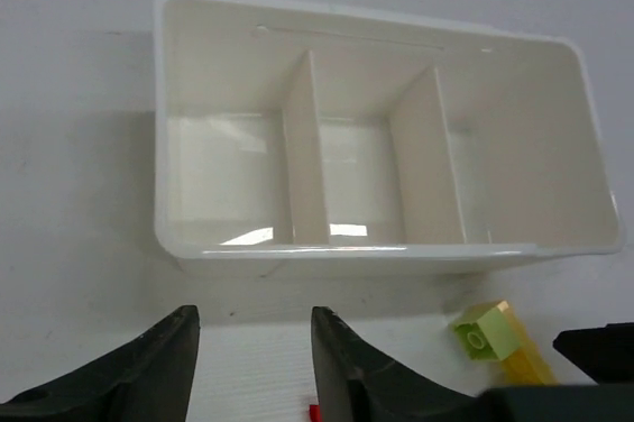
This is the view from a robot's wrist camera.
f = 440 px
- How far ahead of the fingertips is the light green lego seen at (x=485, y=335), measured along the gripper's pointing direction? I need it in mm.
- around 67 mm
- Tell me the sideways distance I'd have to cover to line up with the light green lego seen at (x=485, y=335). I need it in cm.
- right by 14.5 cm
